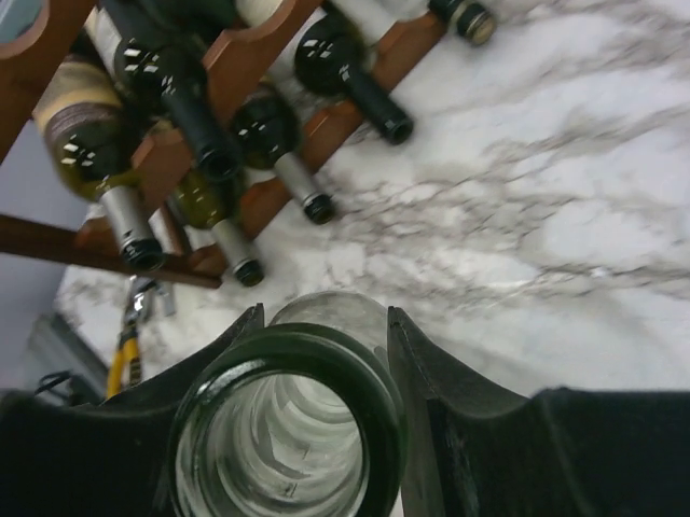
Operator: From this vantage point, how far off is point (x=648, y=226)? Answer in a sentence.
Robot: Point (x=648, y=226) appears at a camera distance of 25.7 centimetres.
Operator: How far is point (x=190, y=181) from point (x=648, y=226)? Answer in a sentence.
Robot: The segment joining point (x=190, y=181) and point (x=648, y=226) has a length of 38.7 centimetres.
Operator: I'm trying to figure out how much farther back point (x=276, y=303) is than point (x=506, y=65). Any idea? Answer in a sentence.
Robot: Depth-wise, point (x=276, y=303) exceeds point (x=506, y=65) by 8.6 centimetres.
